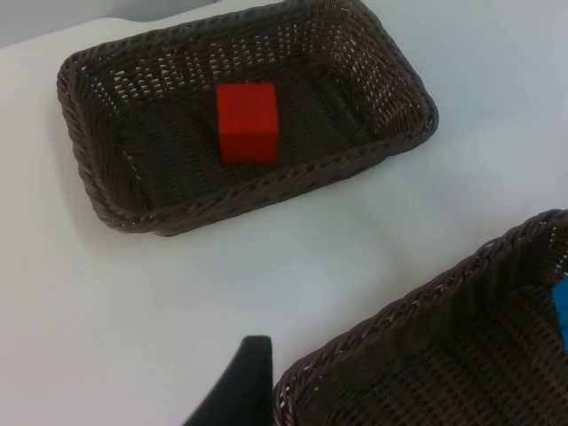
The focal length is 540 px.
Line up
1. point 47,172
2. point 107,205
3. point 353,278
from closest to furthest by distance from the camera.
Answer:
point 107,205
point 353,278
point 47,172

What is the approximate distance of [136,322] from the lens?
0.432 metres

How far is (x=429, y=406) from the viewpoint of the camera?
40.1cm

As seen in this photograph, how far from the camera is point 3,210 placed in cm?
47.6

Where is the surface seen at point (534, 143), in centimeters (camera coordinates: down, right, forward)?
(-7.9, 24.3, 54.1)

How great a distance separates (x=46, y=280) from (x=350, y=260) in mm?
251

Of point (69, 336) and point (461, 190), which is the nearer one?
point (69, 336)

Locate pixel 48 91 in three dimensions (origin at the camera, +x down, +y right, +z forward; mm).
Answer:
(-130, -237, 543)

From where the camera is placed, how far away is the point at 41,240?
463 millimetres

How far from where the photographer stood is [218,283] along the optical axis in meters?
0.451

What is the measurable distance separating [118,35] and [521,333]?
487 mm

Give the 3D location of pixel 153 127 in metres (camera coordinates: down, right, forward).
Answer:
(-0.089, -0.125, 0.507)

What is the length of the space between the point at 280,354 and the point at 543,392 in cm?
19.9

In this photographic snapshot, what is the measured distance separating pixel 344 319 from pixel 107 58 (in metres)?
0.303

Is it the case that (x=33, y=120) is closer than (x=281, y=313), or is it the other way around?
(x=281, y=313)

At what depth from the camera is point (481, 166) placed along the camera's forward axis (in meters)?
0.523

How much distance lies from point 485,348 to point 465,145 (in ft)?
0.674

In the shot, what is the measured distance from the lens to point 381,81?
1.666 ft

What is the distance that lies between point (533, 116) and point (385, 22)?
0.191 m

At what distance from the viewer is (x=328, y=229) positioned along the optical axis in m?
0.481

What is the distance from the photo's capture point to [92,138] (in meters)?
0.436

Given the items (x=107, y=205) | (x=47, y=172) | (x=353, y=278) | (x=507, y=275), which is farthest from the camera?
(x=47, y=172)

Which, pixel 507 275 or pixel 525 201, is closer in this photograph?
pixel 507 275
